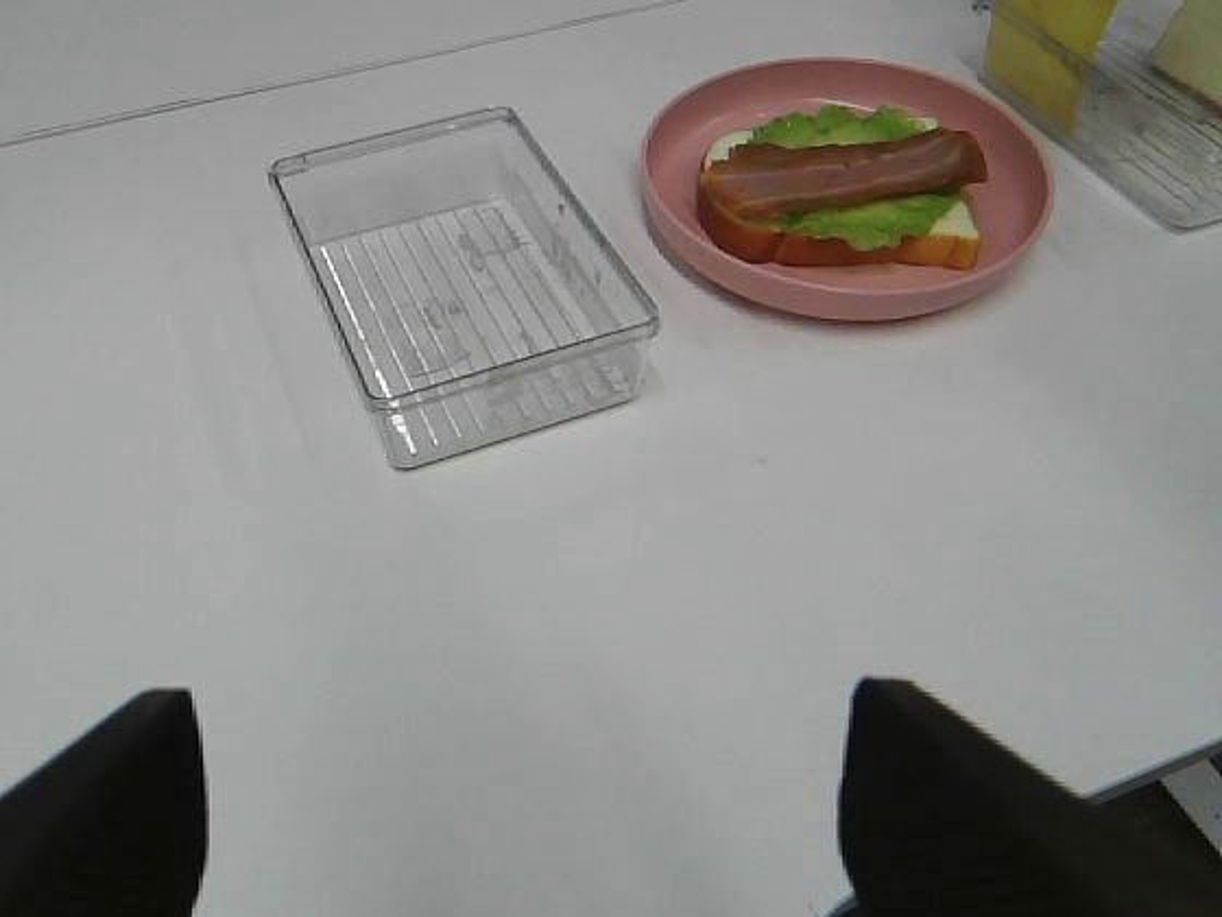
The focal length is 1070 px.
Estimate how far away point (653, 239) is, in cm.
57.8
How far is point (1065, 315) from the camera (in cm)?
53.1
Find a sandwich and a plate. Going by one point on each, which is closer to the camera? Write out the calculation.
Sandwich: pixel (832, 186), depth: about 53.8 cm
Plate: pixel (749, 97), depth: about 63.2 cm
Compare the depths: 53.8 < 63.2
Closer: sandwich
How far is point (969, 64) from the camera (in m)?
0.684
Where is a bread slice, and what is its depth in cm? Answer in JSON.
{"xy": [952, 241], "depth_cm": 53.3}
